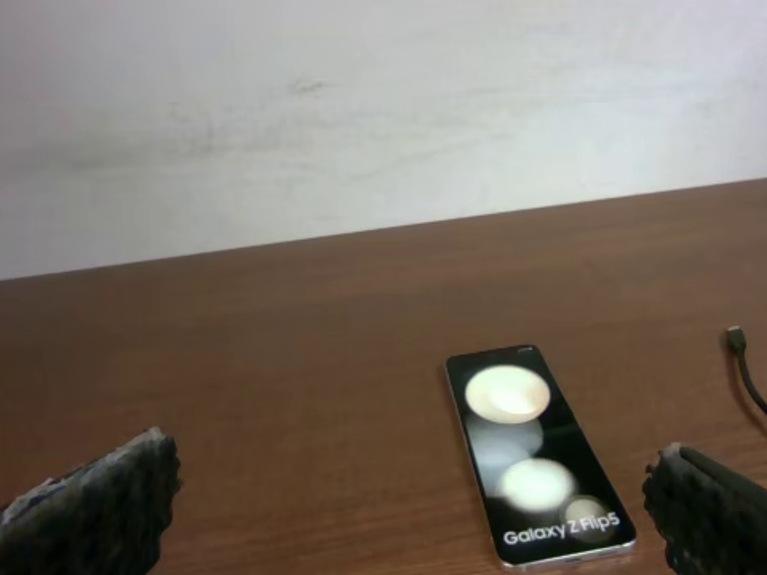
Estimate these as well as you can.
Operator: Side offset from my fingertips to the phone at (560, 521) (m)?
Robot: 0.070 m to the right
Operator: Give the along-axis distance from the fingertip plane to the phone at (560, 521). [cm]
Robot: 11.4 cm
